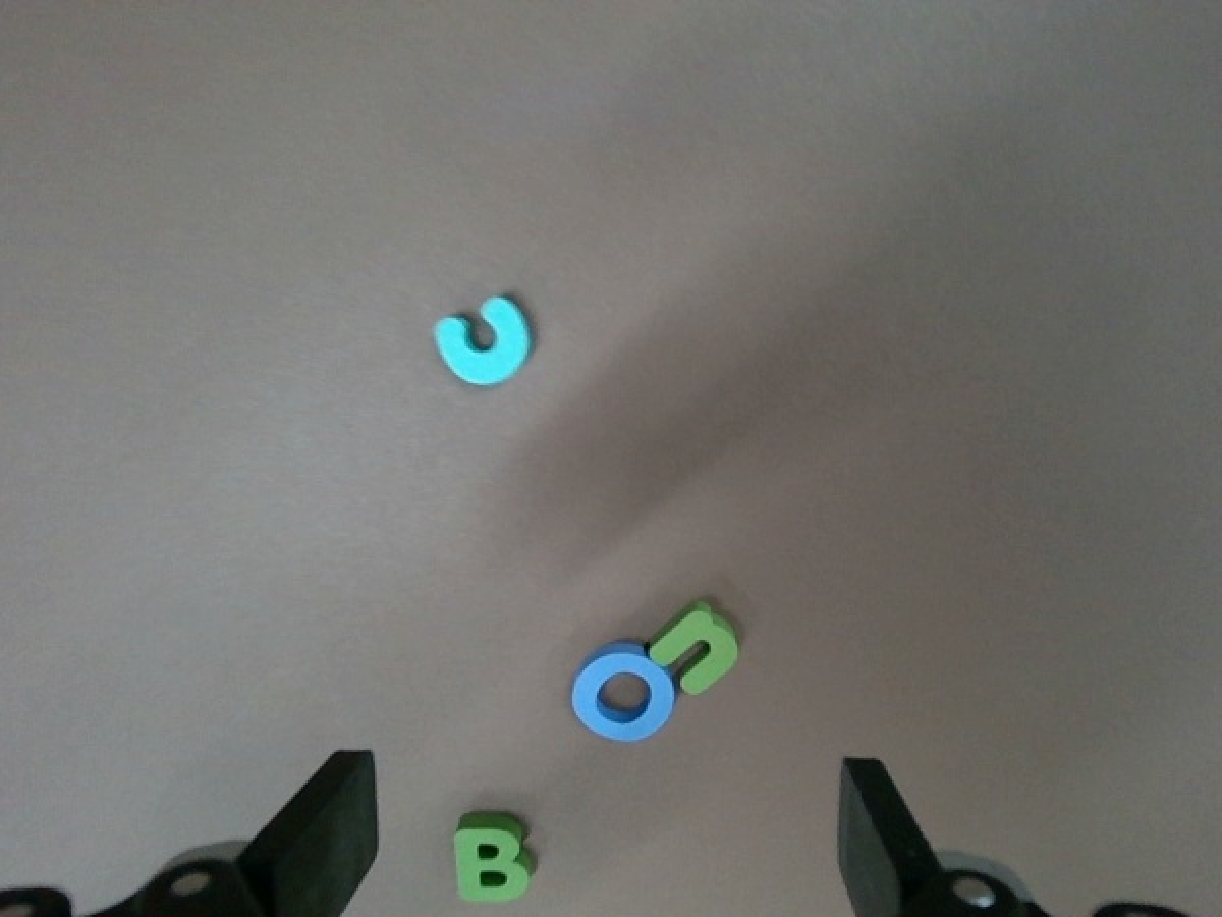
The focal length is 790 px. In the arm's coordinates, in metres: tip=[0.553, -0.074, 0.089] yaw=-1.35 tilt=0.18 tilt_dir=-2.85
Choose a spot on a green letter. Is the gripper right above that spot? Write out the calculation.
Green letter: at (495, 865)
Spot straight below the gripper: (622, 613)
Offset right in the image ≈ -0.047 m
Offset up in the image ≈ -0.092 m
Image right, in the arm's axes = (cos(yaw), sin(yaw)) = (cos(-1.35), sin(-1.35)) = (0.219, -0.976)
Image up, in the arm's axes = (-sin(yaw), cos(yaw)) = (0.976, 0.219)
Move = offset right × image right + offset up × image up = -0.047 × (0.219, -0.976) + (-0.092) × (0.976, 0.219) = (-0.100, 0.026) m
Target = tip + move = (0.553, -0.074) + (-0.100, 0.026) = (0.453, -0.048) m
Length of the move = √((-0.100)² + 0.026²) = 0.103 m
Lined up (within 0.02 m)? 0.103 ≥ 0.02, so no
